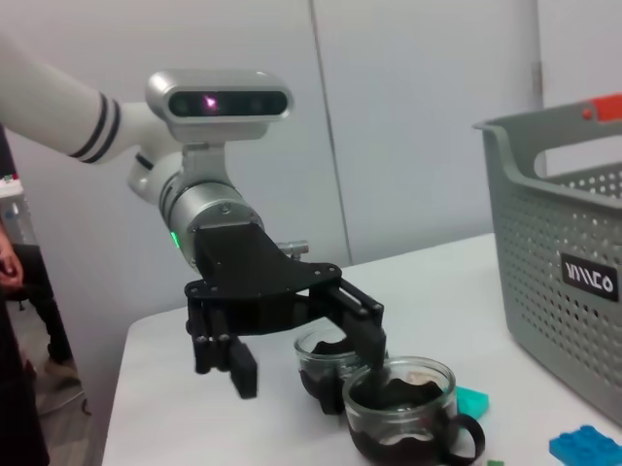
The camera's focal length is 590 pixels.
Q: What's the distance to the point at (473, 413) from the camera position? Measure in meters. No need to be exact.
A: 0.43
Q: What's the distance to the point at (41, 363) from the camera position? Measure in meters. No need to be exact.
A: 2.38
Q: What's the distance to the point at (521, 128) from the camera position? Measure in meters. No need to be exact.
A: 0.52
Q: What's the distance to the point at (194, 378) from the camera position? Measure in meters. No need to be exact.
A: 0.59
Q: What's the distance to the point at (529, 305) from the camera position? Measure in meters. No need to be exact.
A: 0.48
